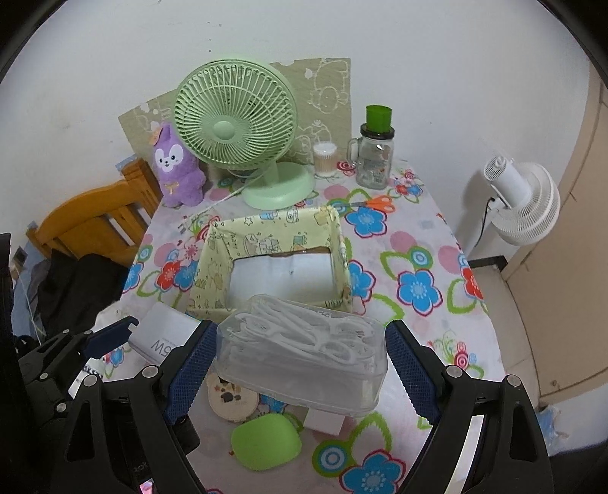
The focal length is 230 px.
the small white box at (324, 420) depth from viewpoint: 9 inches
point (129, 188) depth from viewpoint: 21 inches
the green case at (266, 441) depth from viewpoint: 9 inches
the round coaster at (231, 399) depth from viewpoint: 10 inches
point (493, 330) depth from viewpoint: 11 inches
point (220, 320) depth from viewpoint: 10 inches
point (177, 353) range from camera: 3 inches
depth at point (406, 303): 13 inches
